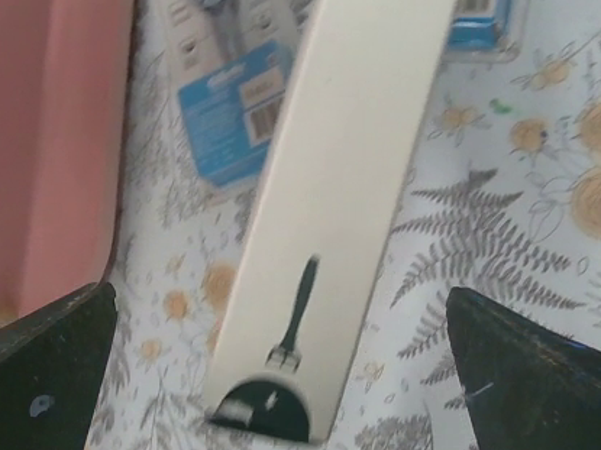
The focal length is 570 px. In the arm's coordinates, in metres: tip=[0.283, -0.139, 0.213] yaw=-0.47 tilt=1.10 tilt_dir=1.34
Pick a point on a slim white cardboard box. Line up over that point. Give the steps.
Slim white cardboard box: pixel (375, 38)
Where the gripper would land: (280, 299)
Offset right in the picture ≈ 0.030 m
Offset up in the picture ≈ 0.062 m
Picture right, in the arm's axes = (cos(yaw), sin(yaw)) = (cos(-0.47), sin(-0.47)) = (0.892, -0.453)
Picture up, in the arm's axes = (-sin(yaw), cos(yaw)) = (0.453, 0.892)
Move = offset right · picture right + offset up · picture up = 0.030 · (0.892, -0.453) + 0.062 · (0.453, 0.892) = (0.055, 0.042) m
New position = tip + move = (0.283, -0.139) + (0.055, 0.042) = (0.338, -0.097) m
Distance to move = √(0.055² + 0.042²) = 0.069 m
Lined up already (within 0.02 m)? 0.069 ≥ 0.02, so no
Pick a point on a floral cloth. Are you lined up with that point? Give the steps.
Floral cloth: pixel (584, 188)
Where the gripper would land: (280, 299)
Offset right in the picture ≈ 0.085 m
Offset up in the picture ≈ 0.065 m
Picture right, in the arm's axes = (cos(yaw), sin(yaw)) = (cos(-0.47), sin(-0.47)) = (0.892, -0.453)
Picture up, in the arm's axes = (-sin(yaw), cos(yaw)) = (0.453, 0.892)
Move = offset right · picture right + offset up · picture up = 0.085 · (0.892, -0.453) + 0.065 · (0.453, 0.892) = (0.105, 0.019) m
New position = tip + move = (0.283, -0.139) + (0.105, 0.019) = (0.388, -0.120) m
Distance to move = √(0.105² + 0.019²) = 0.107 m
Lined up (within 0.02 m)? 0.107 ≥ 0.02, so no
